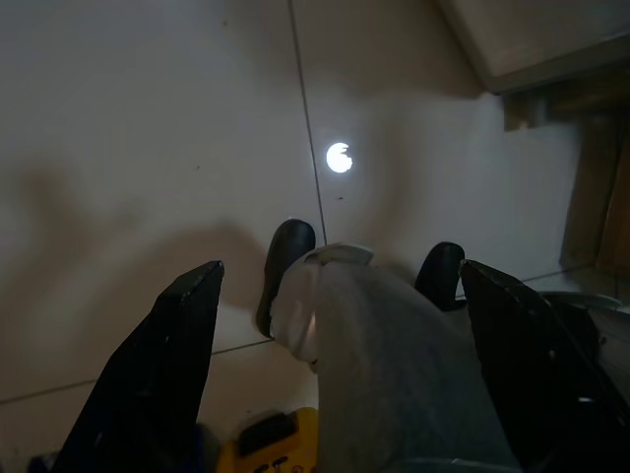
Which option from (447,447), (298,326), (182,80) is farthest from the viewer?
(182,80)

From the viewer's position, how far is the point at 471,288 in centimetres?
10.9

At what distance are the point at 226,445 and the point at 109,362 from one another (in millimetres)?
652

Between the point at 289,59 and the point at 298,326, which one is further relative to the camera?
the point at 289,59

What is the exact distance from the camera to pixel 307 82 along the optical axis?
58.7 centimetres

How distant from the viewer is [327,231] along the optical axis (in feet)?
2.006

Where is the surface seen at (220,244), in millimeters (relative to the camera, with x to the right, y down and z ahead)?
(-151, 16, 615)

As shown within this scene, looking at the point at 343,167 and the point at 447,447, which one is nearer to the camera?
the point at 447,447

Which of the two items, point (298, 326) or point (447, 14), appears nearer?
point (298, 326)

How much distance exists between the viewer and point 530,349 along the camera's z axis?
0.259 feet

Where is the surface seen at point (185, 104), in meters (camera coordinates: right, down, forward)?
(-0.186, -0.181, 0.556)

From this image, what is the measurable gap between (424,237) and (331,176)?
183 mm

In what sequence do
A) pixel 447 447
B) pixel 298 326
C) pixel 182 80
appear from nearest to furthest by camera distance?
1. pixel 447 447
2. pixel 298 326
3. pixel 182 80

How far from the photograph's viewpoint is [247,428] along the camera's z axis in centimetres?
64.4

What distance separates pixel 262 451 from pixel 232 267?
28.5 cm

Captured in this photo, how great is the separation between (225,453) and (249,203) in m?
0.397

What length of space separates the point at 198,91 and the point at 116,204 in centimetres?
20.2

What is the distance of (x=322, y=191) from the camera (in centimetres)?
60.4

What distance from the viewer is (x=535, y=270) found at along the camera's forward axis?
70.1cm

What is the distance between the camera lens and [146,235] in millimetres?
598

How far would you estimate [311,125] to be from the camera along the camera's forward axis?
0.591 m

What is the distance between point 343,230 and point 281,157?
144 millimetres

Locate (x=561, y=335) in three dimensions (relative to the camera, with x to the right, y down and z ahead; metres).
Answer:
(0.047, 0.020, 0.077)
